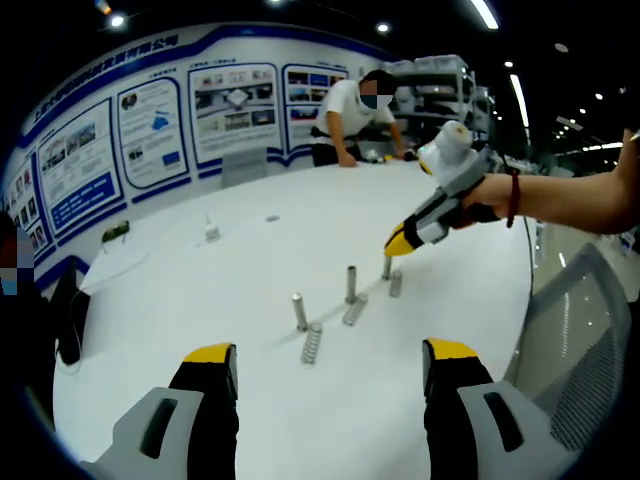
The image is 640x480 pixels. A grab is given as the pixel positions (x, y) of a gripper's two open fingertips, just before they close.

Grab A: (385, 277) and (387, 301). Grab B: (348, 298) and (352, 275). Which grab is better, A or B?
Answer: B

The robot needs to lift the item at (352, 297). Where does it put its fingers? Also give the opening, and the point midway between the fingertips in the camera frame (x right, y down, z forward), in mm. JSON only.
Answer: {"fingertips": [[329, 284], [371, 292]], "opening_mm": 59, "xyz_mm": [33, 58, 278]}

